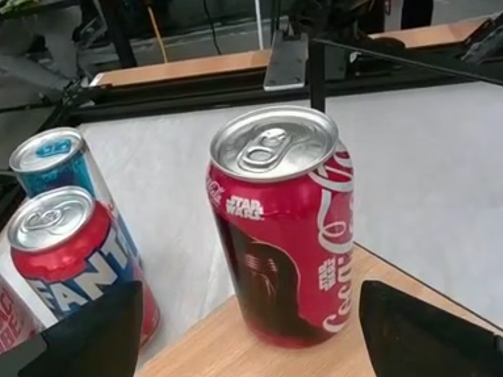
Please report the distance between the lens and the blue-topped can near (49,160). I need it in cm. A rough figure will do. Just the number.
28
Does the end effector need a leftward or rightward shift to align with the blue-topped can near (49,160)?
left
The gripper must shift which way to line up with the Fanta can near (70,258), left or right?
left
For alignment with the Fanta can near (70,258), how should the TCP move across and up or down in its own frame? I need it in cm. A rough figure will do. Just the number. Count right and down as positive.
[-9, 4]
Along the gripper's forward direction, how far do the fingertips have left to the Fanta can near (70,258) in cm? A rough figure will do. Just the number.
12
